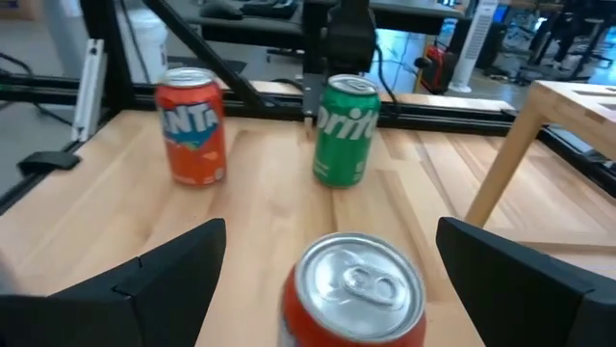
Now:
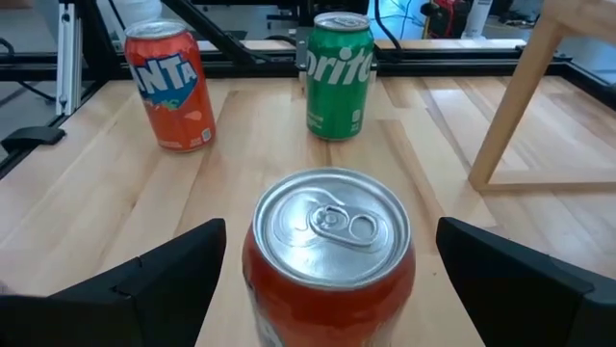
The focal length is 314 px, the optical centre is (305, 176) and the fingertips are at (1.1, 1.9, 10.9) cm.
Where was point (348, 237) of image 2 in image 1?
[373, 296]
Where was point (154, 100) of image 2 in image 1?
[177, 140]
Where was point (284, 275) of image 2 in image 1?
[321, 326]
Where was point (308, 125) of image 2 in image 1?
[314, 171]
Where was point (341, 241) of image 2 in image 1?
[367, 299]
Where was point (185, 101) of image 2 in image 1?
[204, 143]
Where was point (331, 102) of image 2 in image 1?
[338, 154]
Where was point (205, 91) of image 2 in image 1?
[223, 134]
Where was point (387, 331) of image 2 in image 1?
out of view
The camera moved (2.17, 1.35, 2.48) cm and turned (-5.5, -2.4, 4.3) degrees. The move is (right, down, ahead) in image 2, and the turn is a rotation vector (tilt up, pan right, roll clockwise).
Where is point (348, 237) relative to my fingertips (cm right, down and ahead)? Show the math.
Match in image 1: (373, 296)
Lens distortion: small
Corrected for the turn = (373, 296) rotated by (5.5, 2.4, -4.3) degrees = (392, 258)
Parallax in x = 392 − 348 = 44 px
Pixels from centre = 392 − 305 = 87 px
Depth = (focal length × move right − pixels from centre × move ahead) / parallax = (314 × 2.17 − 87 × 2.48) / 44 = (681.38 − 215.76) / 44 = 465.62 / 44 = 10.6 cm
Right of the camera = (x − centre x) × depth / focal length = (348 − 305) × 10.6 / 314 = 1.5 cm
Down from the camera = (y − centre y) × depth / focal length = (237 − 176) × 10.6 / 314 = 2.1 cm
From the fingertips = (right, down, depth) − fingertips = (1.5, 2.1, 10.6) − (1.1, 1.9, 10.9) = (0.4, 0.2, -0.3) cm
Would the fingertips close on that exact spot? yes
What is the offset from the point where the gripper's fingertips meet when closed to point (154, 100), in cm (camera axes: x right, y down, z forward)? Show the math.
Match in image 1: (177, 140)
Lens distortion: small
Corrected for the turn = (177, 140) rotated by (5.5, 2.4, -4.3) degrees = (187, 119)
Parallax in x = 187 − 154 = 33 px
Pixels from centre = 187 − 305 = -118 px
Depth = (focal length × move right − pixels from centre × move ahead) / parallax = (314 × 2.17 − (-118) × 2.48) / 33 = (681.38 − (-292.64)) / 33 = 974.02 / 33 = 29.5 cm
Right of the camera = (x − centre x) × depth / focal length = (154 − 305) × 29.5 / 314 = -14.2 cm
Down from the camera = (y − centre y) × depth / focal length = (100 − 176) × 29.5 / 314 = -7.1 cm
From the fingertips = (right, down, depth) − fingertips = (-14.2, -7.1, 29.5) − (1.1, 1.9, 10.9) = (-15.3, -9.0, 18.6) cm
Would the fingertips close on that exact spot? no
